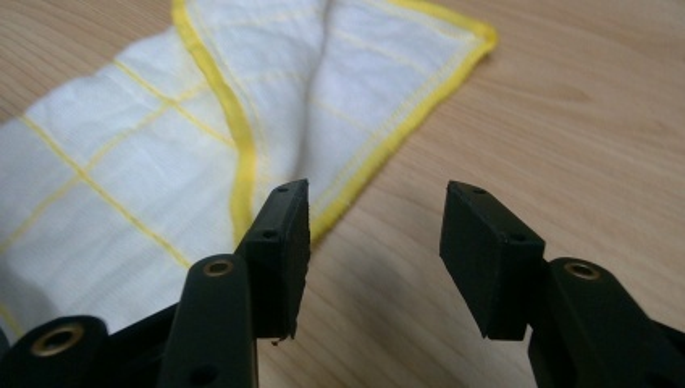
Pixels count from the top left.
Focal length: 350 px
is the camera less than 4.5 inches away from the cloth @ column 163, row 146
Yes or no? Answer: no
Out of pixel column 448, row 223 and pixel column 490, row 113, which is closer in? Answer: pixel column 448, row 223
Estimate the camera's range to pixel column 151, row 59. Answer: 6.6 inches
Would you say pixel column 529, row 91 sits under 20 inches away from the camera? Yes or no? Answer: yes
Measure pixel column 622, row 94 to pixel column 448, row 223, straight line. Answer: 5.7 inches
